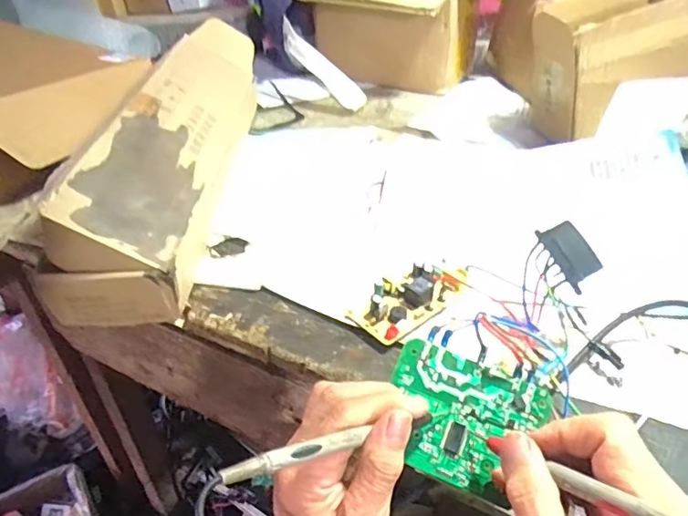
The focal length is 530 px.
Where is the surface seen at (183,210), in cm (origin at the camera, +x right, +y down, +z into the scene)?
(-13.7, -4.1, 45.3)

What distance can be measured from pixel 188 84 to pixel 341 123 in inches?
8.04

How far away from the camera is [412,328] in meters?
0.402

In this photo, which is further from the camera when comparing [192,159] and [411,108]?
[411,108]

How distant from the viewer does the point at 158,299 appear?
0.397 meters

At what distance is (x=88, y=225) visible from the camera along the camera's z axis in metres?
0.384

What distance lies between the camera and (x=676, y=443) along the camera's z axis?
0.330 m

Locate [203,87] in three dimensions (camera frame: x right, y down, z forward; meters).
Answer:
(-0.156, -0.190, 0.592)

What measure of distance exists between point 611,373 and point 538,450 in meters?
0.142

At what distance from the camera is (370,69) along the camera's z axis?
80.7cm

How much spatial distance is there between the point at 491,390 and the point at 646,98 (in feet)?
1.091

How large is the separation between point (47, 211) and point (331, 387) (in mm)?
226

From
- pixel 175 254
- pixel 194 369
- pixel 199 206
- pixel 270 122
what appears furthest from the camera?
pixel 270 122

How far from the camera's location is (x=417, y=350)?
1.133 feet

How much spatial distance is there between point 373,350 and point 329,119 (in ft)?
1.318

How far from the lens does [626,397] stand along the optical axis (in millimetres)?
354

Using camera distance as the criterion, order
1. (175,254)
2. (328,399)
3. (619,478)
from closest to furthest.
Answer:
1. (619,478)
2. (328,399)
3. (175,254)

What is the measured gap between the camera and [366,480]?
276 mm

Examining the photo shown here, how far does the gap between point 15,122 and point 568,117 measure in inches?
22.75

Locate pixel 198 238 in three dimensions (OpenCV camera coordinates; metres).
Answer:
(-0.131, -0.018, 0.477)

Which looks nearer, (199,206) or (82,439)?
(199,206)

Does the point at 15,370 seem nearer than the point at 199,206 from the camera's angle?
No

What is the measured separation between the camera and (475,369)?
1.109ft
